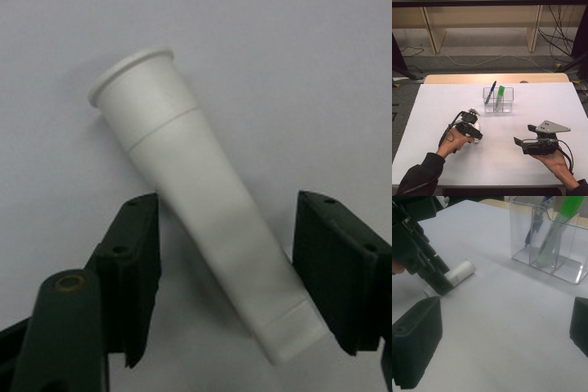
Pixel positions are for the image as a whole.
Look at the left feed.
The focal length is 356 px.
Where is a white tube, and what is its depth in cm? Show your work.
Position in the image: (205, 221)
Endpoints: (121, 60), (290, 359)
Size in the image = sqrt((290 - 121)^2 + (359 - 60)^2) = 343 px
Real size: about 9.0 cm
Depth = focal length * real size / size in the image = 356 * 9.0 / 343 = 9.3 cm
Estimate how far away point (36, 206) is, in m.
0.107
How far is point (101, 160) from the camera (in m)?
0.110
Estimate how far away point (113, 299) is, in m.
0.066
